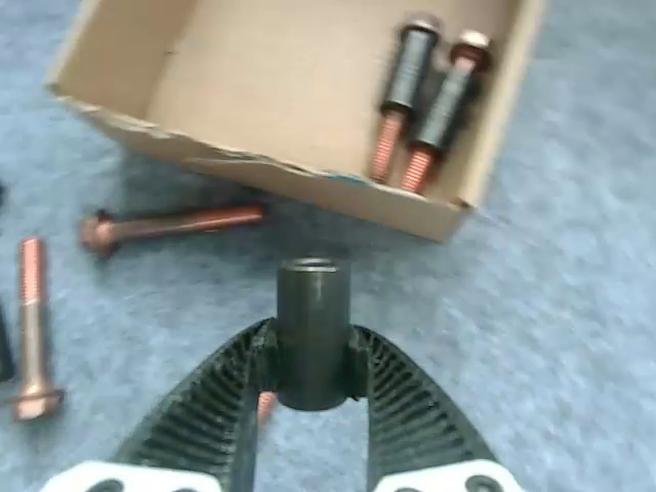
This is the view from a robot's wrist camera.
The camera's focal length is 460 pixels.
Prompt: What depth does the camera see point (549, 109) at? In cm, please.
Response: Close to 20.0 cm.

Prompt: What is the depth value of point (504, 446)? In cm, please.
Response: Close to 17.3 cm.

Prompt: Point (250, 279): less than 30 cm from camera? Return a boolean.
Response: true

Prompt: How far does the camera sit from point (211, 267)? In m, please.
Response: Approximately 0.196 m.

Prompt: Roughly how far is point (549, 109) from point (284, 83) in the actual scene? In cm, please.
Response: Straight line: 11.7 cm.

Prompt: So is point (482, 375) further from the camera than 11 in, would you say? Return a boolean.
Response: false

